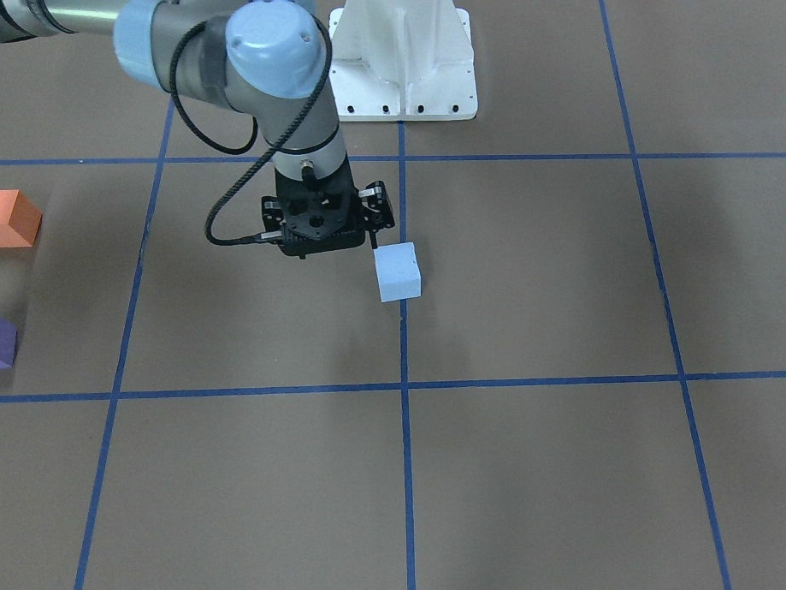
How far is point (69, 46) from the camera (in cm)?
106.7
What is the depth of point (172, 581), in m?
0.72
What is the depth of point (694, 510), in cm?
78.0
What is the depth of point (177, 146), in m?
0.98
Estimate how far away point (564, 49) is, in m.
1.12
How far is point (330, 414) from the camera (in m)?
0.81
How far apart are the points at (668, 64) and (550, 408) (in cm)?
72.0
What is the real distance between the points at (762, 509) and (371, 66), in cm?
92.0
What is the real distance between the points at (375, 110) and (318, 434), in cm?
55.8
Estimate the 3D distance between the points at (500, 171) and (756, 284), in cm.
44.4
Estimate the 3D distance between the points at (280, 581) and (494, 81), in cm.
87.5
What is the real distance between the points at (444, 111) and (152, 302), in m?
0.56
